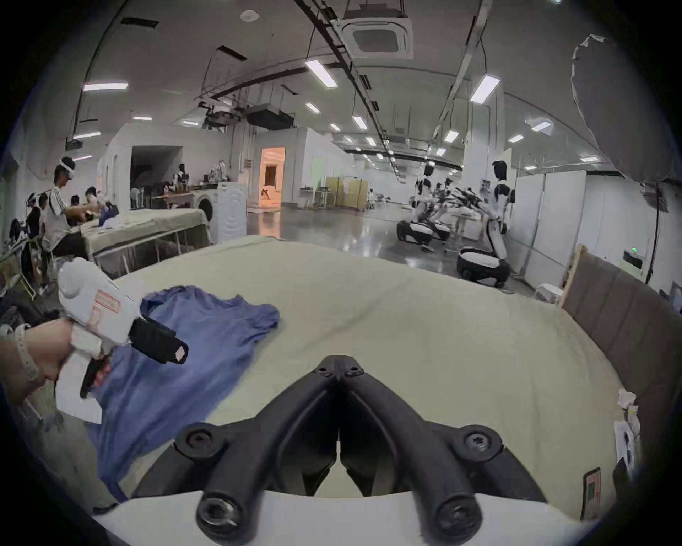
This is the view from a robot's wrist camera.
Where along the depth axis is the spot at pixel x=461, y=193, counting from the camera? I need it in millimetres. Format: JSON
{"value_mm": 1979}
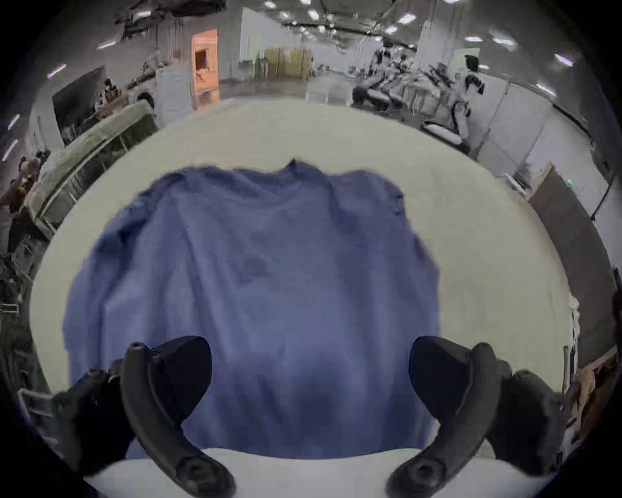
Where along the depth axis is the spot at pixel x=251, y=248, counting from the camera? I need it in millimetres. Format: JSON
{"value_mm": 171}
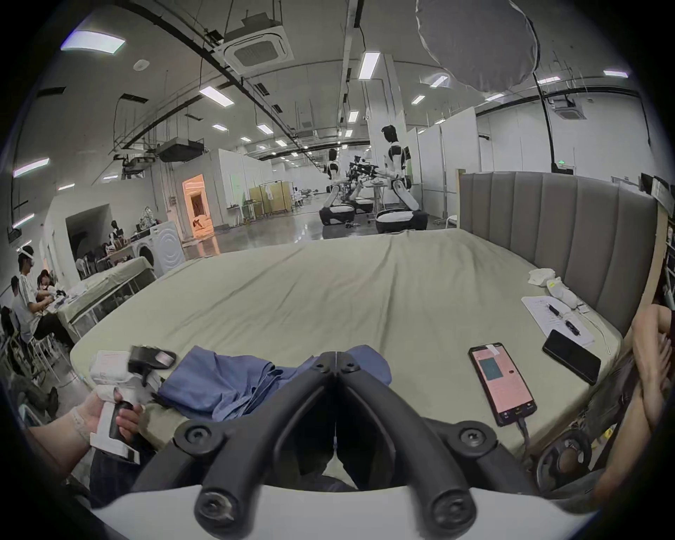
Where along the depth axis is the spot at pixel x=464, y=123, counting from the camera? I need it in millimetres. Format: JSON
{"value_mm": 1866}
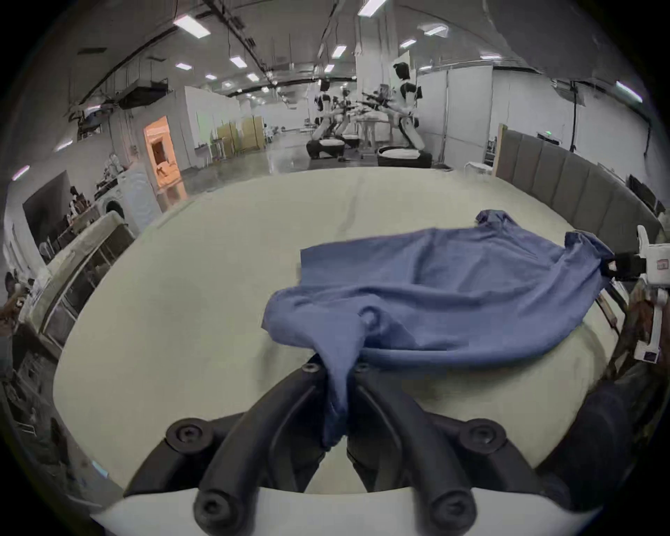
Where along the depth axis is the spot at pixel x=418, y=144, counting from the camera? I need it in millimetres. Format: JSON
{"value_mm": 2114}
